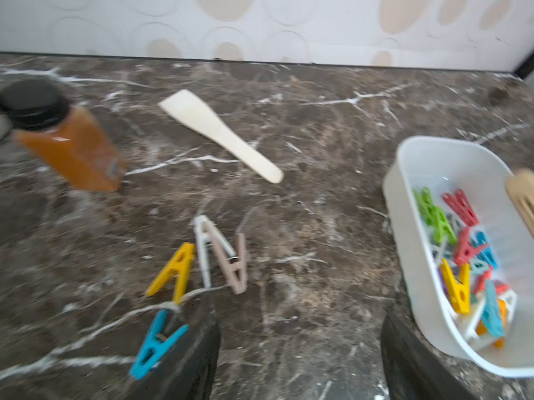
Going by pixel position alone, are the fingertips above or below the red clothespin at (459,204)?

below

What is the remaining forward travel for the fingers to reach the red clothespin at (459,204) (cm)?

22.5 centimetres

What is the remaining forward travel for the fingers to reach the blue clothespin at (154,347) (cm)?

5.9 centimetres

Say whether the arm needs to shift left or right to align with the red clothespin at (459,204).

right

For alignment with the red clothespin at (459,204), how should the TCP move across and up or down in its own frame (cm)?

right by 23.2 centimetres, down by 6.6 centimetres

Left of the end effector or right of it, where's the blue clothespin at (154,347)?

left

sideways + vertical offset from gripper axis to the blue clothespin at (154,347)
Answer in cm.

left by 12.8 centimetres, down by 11.1 centimetres

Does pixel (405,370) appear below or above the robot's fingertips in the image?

below

